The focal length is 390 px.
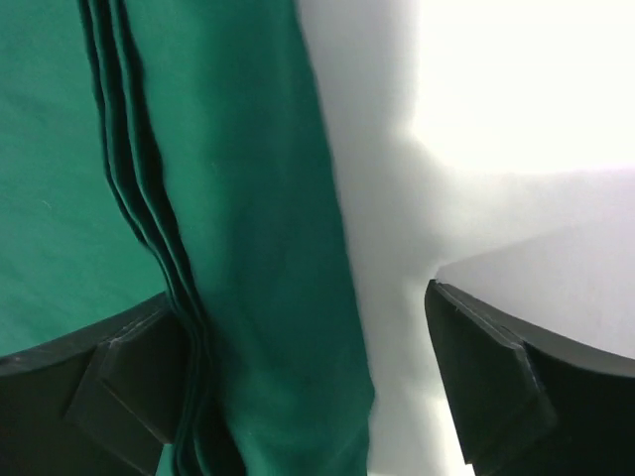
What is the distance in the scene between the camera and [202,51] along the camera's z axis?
0.335 ft

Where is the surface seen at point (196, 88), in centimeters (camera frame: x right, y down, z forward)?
(-3.2, -3.9, 10.4)

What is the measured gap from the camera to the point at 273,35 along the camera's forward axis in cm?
11.2

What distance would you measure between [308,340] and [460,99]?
0.093 m

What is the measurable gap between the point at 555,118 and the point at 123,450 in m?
0.144

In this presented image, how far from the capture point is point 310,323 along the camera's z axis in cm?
13.0

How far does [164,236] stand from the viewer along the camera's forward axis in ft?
0.373

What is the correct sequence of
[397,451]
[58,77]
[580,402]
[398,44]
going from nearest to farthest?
1. [580,402]
2. [398,44]
3. [58,77]
4. [397,451]

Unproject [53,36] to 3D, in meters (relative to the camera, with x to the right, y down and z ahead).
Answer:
(-0.107, -0.082, 0.157)

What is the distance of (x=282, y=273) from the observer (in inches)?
4.75

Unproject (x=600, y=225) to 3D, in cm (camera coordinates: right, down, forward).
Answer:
(8.5, -0.3, 11.5)

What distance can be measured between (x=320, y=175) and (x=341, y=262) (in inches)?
1.33

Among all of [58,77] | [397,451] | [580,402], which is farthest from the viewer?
[397,451]

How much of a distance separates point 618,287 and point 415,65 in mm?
94

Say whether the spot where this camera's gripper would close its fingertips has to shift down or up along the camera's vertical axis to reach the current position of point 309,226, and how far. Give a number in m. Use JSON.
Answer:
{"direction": "up", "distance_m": 0.022}

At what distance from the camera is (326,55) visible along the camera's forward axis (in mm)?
141

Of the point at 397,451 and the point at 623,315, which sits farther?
the point at 397,451

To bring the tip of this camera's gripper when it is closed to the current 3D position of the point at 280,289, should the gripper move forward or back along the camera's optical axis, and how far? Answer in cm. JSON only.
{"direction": "back", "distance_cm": 2.9}

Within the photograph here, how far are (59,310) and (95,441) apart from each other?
0.607 ft

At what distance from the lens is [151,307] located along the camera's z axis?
4.36 inches

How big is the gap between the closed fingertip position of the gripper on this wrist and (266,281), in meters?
0.035

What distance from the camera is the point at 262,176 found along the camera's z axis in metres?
0.113

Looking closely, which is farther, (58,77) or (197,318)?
(58,77)

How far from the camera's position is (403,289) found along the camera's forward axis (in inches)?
6.20

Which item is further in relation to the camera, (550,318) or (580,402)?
(550,318)

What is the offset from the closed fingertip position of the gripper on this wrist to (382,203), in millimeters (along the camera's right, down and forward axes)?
(29, -31, 1)

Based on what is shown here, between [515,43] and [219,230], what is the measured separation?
10.1 cm
